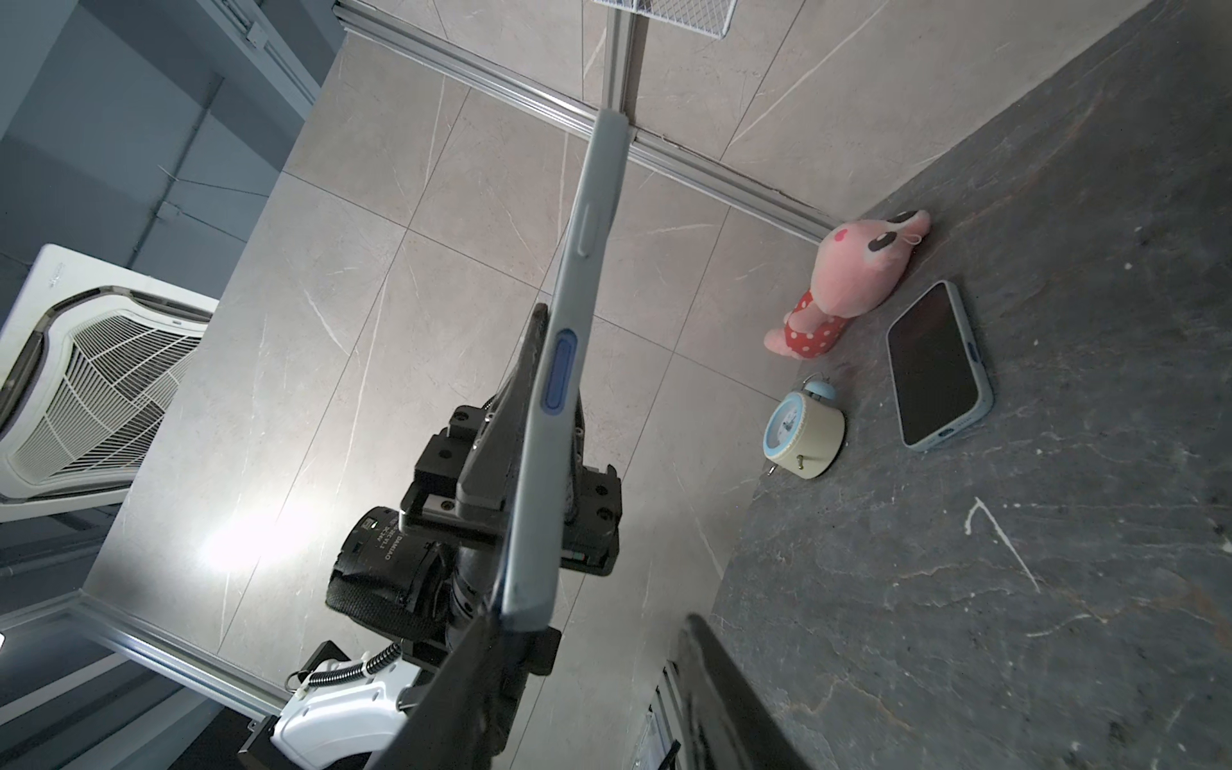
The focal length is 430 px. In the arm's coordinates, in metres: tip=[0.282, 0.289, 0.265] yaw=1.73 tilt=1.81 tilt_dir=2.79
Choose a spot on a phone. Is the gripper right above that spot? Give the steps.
Phone: pixel (943, 391)
Spot straight below the gripper: (584, 632)
Gap right in the image ≈ 0.190 m
Gap up in the image ≈ 0.249 m
Image right, in the arm's axes = (cos(yaw), sin(yaw)) = (cos(1.73), sin(1.73)) = (-0.159, 0.987)
Image up, in the arm's axes = (-sin(yaw), cos(yaw)) = (-0.987, -0.159)
Move = gap right × image right + gap up × image up = 0.190 × (-0.159, 0.987) + 0.249 × (-0.987, -0.159) = (-0.276, 0.148) m
Target = tip + move = (0.282, 0.289) + (-0.276, 0.148) = (0.006, 0.437) m
Distance to move = √((-0.276)² + 0.148²) = 0.313 m
Lined up (within 0.02 m)? 0.313 ≥ 0.02, so no
